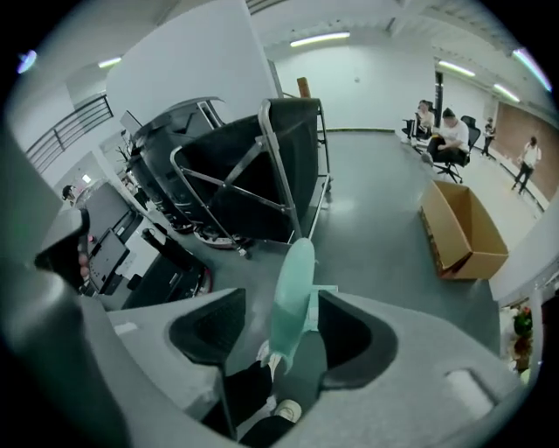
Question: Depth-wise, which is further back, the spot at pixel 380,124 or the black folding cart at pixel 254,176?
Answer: The spot at pixel 380,124

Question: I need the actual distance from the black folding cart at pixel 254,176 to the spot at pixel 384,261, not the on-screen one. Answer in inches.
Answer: 33.5 inches

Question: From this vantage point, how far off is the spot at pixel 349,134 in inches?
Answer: 94.7 inches

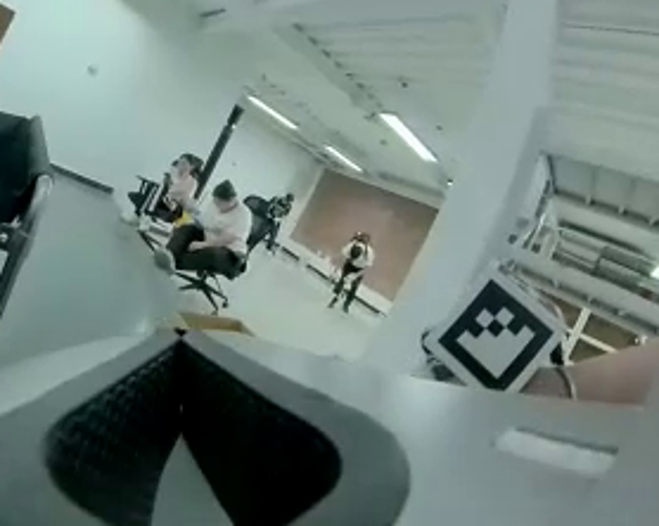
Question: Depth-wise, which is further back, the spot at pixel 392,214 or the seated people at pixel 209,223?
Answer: The spot at pixel 392,214

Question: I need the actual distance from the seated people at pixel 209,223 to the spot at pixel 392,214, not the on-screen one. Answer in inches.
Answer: 130.1 inches

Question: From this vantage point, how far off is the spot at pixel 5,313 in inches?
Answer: 41.3 inches

